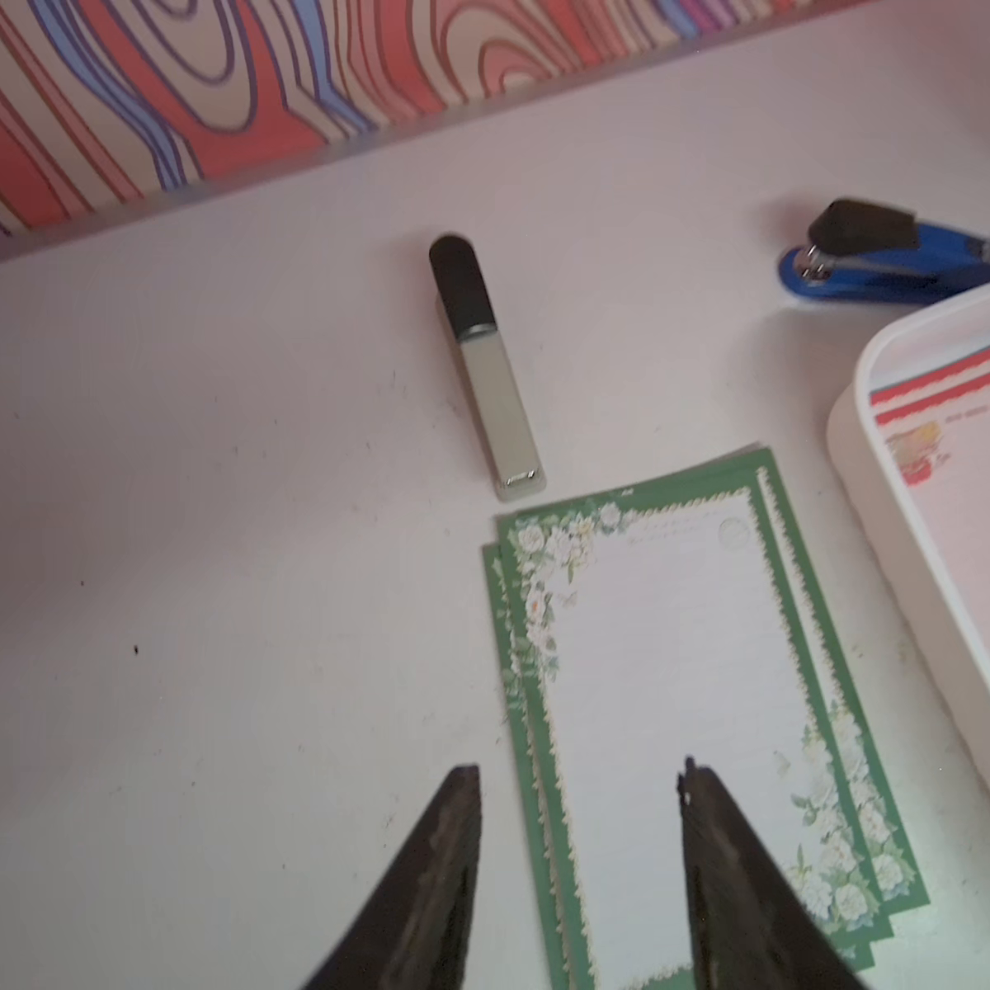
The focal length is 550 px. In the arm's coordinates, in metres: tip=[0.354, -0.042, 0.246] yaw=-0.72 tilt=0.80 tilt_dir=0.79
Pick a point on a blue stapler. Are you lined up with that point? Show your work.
Blue stapler: at (874, 256)
Spot straight below the gripper: (554, 721)
Gap right in the image ≈ 0.210 m
Gap up in the image ≈ 0.272 m
Image right, in the arm's axes = (cos(yaw), sin(yaw)) = (cos(-0.72), sin(-0.72)) = (0.752, -0.659)
Image up, in the arm's axes = (-sin(yaw), cos(yaw)) = (0.659, 0.752)
Move = gap right · image right + gap up · image up = 0.210 · (0.752, -0.659) + 0.272 · (0.659, 0.752) = (0.337, 0.066) m
Goal = tip + move = (0.354, -0.042) + (0.337, 0.066) = (0.691, 0.024) m
Distance to move = √(0.337² + 0.066²) = 0.343 m
Lined up (within 0.02 m)? 0.343 ≥ 0.02, so no
